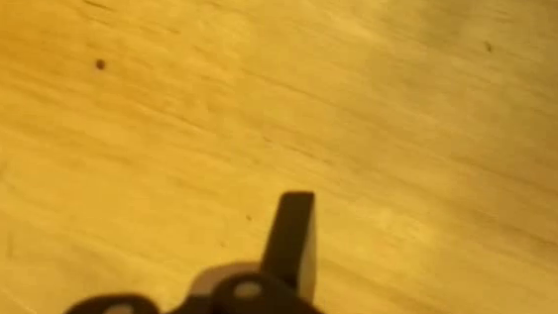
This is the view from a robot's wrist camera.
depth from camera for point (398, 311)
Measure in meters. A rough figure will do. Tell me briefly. About 0.30 metres from the camera.
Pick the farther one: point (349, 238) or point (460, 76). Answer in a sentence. That would be point (349, 238).
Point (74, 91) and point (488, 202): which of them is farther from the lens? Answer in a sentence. I'd go with point (74, 91).
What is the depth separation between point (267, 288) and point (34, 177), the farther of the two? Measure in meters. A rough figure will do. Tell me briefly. 0.22 metres behind.
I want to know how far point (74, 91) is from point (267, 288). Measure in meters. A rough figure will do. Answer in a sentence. My estimate is 0.21 metres.
